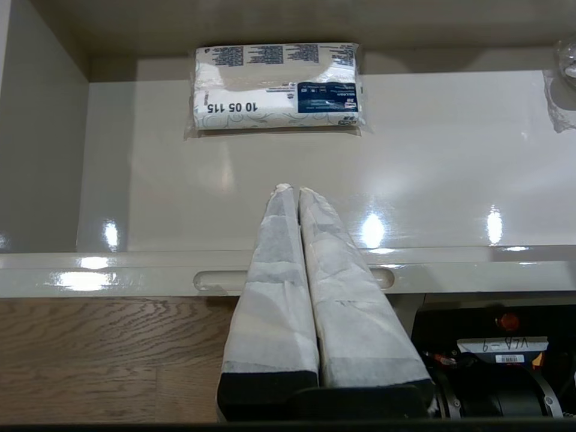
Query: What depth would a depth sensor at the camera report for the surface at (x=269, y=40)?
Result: Its depth is about 48.7 cm.
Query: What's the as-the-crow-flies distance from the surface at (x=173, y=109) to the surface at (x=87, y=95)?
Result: That's roughly 11.3 cm.
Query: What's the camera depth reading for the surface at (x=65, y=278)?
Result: That's 23.7 cm.
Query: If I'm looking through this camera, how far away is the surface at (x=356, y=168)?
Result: I'd say 48.7 cm.
